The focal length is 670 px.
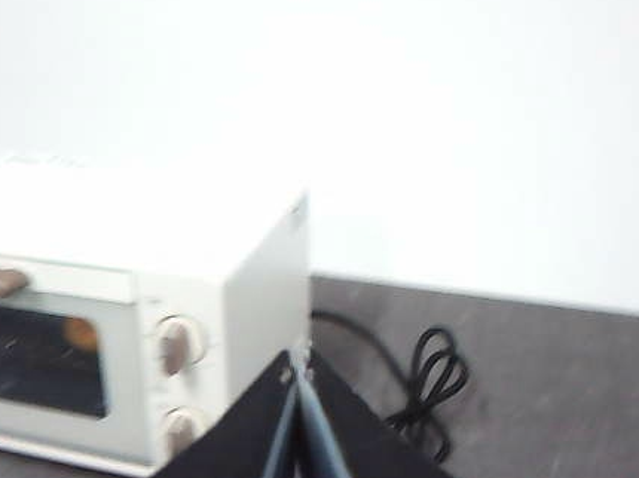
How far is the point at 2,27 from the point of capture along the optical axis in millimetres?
847

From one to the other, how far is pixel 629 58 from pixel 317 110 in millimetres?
339

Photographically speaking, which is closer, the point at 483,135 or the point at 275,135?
the point at 483,135

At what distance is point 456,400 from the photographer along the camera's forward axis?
63.7cm

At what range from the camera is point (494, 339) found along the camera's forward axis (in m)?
0.739

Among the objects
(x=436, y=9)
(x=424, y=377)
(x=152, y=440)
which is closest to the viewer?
(x=152, y=440)

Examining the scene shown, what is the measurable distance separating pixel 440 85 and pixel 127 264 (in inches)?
18.20

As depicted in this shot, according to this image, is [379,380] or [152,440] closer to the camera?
[152,440]

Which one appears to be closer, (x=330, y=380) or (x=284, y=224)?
(x=330, y=380)

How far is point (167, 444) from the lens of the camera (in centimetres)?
47.1

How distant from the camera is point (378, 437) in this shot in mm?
95

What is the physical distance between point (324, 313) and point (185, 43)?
0.367 m

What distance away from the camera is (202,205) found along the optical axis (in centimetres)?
54.2

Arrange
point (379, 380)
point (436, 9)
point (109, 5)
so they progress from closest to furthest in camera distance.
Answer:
point (379, 380) < point (436, 9) < point (109, 5)

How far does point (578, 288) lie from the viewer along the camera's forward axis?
808 mm

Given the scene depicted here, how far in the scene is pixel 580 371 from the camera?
0.683 metres

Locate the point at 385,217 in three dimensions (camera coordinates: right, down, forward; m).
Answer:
(0.082, -0.027, 0.836)

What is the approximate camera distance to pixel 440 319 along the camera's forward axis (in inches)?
30.61

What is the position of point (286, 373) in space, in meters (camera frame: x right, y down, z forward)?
(-0.006, 0.023, 0.116)

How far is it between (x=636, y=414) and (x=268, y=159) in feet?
1.611

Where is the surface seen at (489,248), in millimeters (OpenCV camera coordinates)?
(206, 12, 818)

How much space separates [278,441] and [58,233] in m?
0.421

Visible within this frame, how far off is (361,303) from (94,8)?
0.487 meters
